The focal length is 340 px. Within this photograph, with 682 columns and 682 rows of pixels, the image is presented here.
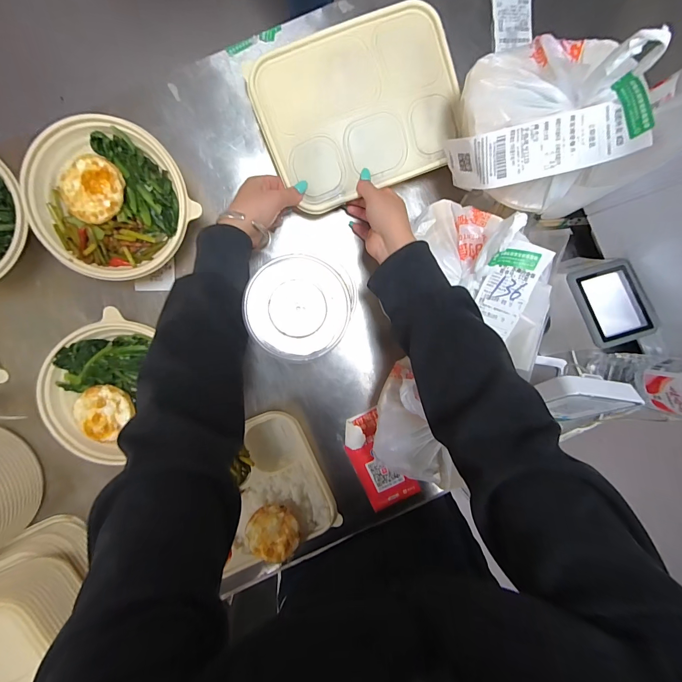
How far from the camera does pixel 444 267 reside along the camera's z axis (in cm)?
40.7

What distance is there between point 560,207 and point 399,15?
0.986ft

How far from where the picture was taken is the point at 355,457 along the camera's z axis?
51.8 cm

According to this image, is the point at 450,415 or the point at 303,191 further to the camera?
the point at 303,191

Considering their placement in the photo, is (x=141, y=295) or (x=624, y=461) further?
(x=624, y=461)

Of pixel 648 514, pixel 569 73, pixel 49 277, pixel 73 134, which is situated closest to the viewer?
pixel 569 73

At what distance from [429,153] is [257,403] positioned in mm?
413

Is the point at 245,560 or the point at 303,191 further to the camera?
the point at 245,560

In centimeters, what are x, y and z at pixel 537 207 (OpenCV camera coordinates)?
(24.4, -16.6, 42.2)

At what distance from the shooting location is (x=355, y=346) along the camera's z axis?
0.508 meters

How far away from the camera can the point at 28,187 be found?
38.7cm

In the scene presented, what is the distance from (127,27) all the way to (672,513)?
9.385 feet

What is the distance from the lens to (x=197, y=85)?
0.439 metres

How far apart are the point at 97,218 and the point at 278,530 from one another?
0.444m

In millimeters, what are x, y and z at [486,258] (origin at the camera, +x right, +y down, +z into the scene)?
(161, -92, 376)

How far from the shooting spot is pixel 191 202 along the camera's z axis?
404mm

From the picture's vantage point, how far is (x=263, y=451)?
0.483 meters

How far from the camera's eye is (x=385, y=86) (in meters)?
0.409

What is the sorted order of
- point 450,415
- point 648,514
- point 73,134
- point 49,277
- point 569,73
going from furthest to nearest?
point 648,514
point 49,277
point 73,134
point 569,73
point 450,415

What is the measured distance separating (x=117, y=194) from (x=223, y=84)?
0.200 metres

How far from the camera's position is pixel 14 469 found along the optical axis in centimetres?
44.5

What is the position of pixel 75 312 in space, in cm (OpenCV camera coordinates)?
(-36.3, -3.9, 46.3)

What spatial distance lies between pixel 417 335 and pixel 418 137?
26.6cm
